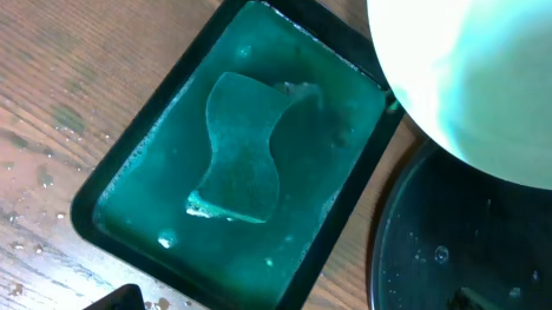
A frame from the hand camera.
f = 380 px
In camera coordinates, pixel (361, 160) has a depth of 14.3 inches.
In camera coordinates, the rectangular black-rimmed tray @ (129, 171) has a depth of 12.5 inches.
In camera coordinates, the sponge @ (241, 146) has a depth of 13.3 inches.
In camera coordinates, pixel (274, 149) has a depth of 13.7 inches.
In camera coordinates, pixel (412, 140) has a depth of 15.3 inches.
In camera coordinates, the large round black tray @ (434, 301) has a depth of 14.0 inches.
